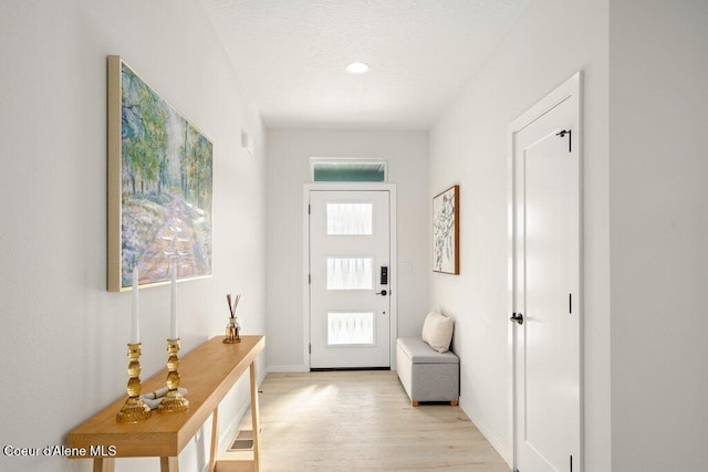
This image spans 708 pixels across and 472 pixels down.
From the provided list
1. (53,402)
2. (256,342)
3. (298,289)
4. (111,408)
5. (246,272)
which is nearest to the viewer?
(53,402)

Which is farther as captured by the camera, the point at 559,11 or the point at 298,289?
the point at 298,289

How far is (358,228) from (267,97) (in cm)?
174

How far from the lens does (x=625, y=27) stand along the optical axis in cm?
163

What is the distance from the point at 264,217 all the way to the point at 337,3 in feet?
8.87

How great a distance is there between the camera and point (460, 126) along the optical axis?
12.1 feet

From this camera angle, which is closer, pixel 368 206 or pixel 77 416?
pixel 77 416

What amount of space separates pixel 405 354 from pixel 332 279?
4.16 ft

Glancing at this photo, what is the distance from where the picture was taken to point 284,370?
4770 millimetres

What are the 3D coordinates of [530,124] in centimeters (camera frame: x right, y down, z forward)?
(96, -61, 234)

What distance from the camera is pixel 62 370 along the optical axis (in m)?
1.16

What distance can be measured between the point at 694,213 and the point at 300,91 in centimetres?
295

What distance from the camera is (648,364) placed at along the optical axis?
5.28 ft

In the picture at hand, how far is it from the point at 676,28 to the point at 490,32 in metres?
1.21

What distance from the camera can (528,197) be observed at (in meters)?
2.38

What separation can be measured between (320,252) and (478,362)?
219cm

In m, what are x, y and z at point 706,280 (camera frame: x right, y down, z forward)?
(1.33, 0.17, 1.62)

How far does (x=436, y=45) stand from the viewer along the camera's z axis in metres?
2.86

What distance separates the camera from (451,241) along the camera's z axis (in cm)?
383

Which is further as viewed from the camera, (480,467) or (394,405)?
(394,405)

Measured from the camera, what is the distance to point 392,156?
4.91 metres

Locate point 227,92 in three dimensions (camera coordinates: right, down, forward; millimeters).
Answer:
(-886, -1006, 3002)

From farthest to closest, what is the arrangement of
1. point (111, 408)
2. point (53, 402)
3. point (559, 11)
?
point (559, 11) → point (111, 408) → point (53, 402)
